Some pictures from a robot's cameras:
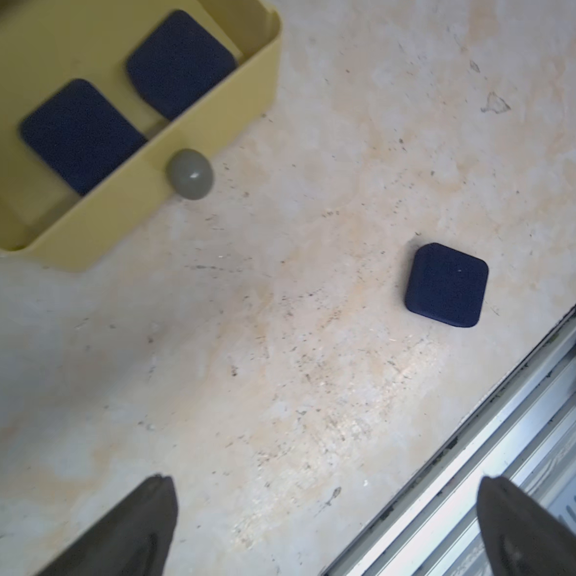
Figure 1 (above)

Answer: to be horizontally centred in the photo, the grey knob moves right.
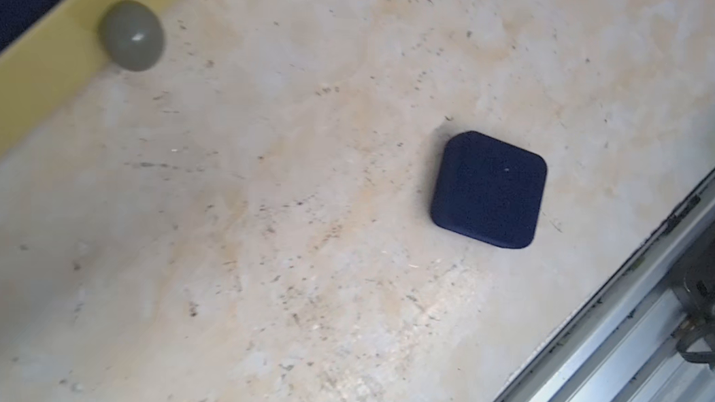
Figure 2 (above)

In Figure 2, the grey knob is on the left.
